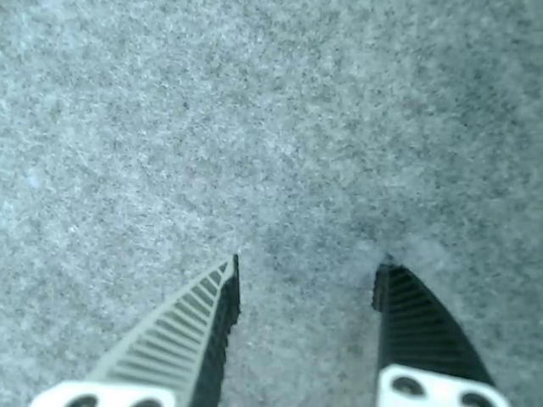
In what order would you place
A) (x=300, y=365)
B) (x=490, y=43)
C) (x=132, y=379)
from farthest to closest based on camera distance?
(x=300, y=365) > (x=490, y=43) > (x=132, y=379)

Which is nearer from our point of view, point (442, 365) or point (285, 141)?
point (442, 365)

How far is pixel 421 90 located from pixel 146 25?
0.10m

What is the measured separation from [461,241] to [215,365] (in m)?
0.10

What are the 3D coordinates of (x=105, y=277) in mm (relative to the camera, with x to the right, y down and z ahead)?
(-65, 29, 153)

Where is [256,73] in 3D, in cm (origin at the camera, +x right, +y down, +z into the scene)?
(-0.5, -4.7, 13.8)

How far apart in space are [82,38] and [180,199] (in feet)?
0.22

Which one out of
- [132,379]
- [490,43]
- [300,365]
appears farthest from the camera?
[300,365]

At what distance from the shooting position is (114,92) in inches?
5.57

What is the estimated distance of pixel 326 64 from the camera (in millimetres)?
136

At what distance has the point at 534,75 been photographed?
0.432ft

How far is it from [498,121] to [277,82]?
0.260 ft

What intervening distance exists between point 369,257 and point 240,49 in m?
0.09

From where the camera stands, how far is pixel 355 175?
141mm

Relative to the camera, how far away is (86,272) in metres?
0.15

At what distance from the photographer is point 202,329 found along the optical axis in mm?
92

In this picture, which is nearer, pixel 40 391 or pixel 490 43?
pixel 490 43

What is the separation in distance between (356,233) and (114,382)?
0.10 metres

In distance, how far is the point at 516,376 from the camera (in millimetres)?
149

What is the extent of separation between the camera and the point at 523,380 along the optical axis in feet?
0.49

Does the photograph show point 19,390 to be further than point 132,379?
Yes

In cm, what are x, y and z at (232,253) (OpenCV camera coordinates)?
(-1.4, 1.9, 14.8)

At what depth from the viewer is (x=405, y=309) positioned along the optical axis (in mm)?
103
